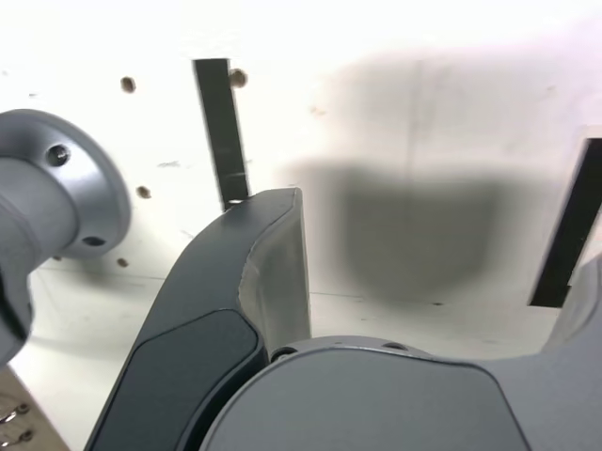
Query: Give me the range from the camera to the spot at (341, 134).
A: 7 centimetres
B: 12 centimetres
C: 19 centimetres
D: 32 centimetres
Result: C: 19 centimetres
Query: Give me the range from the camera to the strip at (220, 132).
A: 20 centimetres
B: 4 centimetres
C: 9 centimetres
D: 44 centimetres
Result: A: 20 centimetres
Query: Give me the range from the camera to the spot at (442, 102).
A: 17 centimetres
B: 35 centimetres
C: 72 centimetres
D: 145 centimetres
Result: A: 17 centimetres
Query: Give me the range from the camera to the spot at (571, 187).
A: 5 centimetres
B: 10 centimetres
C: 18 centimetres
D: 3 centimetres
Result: C: 18 centimetres
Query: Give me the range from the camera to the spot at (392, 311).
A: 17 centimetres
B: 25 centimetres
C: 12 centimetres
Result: B: 25 centimetres
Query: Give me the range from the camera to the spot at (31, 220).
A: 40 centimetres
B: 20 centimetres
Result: B: 20 centimetres
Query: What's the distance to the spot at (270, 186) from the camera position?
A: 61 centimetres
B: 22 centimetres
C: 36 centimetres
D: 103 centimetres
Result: B: 22 centimetres
